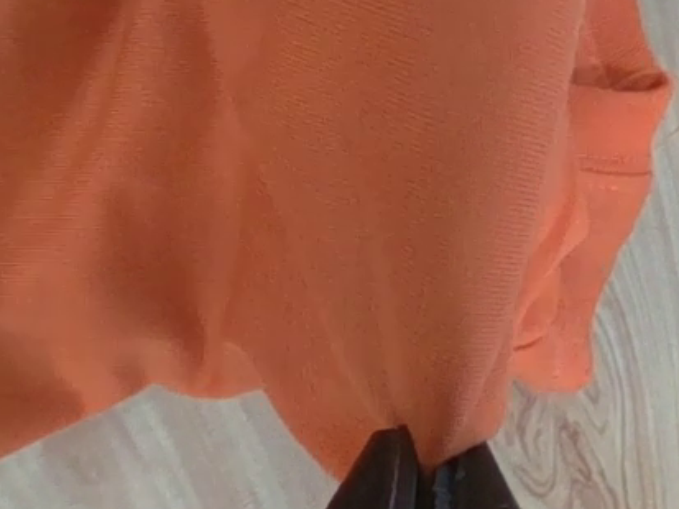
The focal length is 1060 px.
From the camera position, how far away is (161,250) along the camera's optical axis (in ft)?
0.690

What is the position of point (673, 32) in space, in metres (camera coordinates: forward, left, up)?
(0.253, -0.081, 0.053)

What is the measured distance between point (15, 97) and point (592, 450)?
0.583 feet

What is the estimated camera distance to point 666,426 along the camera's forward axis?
0.298m

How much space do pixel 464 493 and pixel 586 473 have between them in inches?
7.40

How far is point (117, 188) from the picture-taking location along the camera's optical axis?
204 millimetres

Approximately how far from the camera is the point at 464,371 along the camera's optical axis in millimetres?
145

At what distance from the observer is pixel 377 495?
0.373ft

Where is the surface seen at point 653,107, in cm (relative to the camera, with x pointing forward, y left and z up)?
(24.5, -7.4, 3.4)

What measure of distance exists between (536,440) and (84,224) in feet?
0.447

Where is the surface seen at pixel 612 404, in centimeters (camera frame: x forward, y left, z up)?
(28.6, -7.6, -4.2)

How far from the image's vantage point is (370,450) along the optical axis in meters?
0.132

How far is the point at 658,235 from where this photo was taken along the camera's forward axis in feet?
0.894

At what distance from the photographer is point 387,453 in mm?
129

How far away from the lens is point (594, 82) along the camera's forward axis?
237 mm
